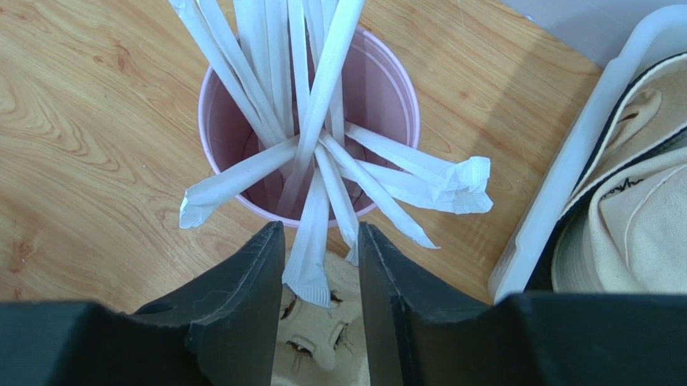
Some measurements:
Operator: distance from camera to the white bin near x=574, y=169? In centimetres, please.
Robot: 25.7 cm
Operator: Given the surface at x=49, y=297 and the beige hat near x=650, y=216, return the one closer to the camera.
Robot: The beige hat near x=650, y=216
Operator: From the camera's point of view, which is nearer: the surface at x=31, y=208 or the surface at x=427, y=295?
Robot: The surface at x=427, y=295
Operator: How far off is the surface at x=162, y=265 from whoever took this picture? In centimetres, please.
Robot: 32.3 cm
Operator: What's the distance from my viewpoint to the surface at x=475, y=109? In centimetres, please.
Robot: 36.7 cm
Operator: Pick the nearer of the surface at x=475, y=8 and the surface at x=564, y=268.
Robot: The surface at x=564, y=268
